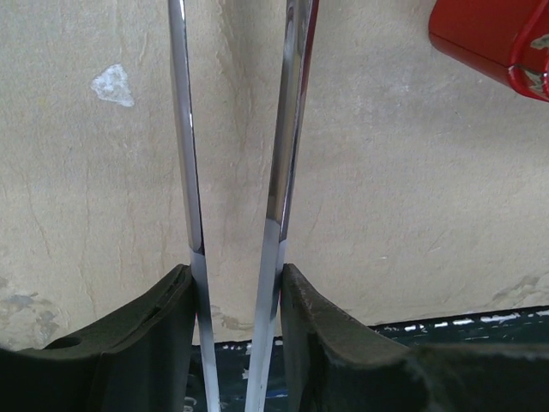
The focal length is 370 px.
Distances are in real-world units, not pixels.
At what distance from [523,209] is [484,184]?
3.3cm

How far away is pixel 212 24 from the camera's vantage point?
0.460ft

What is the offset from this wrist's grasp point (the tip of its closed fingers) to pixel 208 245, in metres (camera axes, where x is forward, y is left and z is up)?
(0.055, 0.022, 0.005)

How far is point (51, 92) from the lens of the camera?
0.489ft

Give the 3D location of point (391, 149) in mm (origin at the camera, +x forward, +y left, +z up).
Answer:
(177, -55, 27)

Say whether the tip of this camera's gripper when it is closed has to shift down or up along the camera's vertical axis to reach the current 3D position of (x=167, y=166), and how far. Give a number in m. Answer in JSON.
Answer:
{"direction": "up", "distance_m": 0.045}

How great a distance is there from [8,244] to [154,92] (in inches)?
4.86

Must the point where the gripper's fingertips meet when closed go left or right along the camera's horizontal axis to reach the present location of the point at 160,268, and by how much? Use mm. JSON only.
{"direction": "left", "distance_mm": 51}

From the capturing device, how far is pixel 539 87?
9.9 cm

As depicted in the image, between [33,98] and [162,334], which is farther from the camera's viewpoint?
[33,98]

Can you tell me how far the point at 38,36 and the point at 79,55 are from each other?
0.016 metres

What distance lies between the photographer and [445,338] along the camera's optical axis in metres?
0.262

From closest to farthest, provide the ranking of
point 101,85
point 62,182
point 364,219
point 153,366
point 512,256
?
1. point 153,366
2. point 101,85
3. point 62,182
4. point 364,219
5. point 512,256

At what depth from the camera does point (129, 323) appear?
0.270 feet

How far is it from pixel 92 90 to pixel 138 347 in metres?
0.122

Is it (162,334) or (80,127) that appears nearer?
(162,334)

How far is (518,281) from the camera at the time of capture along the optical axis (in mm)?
238

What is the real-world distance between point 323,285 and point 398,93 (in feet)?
0.391

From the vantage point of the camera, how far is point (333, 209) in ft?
0.640

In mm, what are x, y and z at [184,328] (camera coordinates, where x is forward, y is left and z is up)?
(112, 28, -38)

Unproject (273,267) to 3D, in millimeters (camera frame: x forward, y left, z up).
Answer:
(144, 1, -24)

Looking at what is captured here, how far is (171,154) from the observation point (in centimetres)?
17.0

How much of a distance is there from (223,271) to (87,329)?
13.6cm

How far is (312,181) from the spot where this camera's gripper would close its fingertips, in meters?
0.063

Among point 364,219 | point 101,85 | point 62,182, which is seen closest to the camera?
point 101,85

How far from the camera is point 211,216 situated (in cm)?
19.2

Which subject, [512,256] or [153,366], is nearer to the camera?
[153,366]
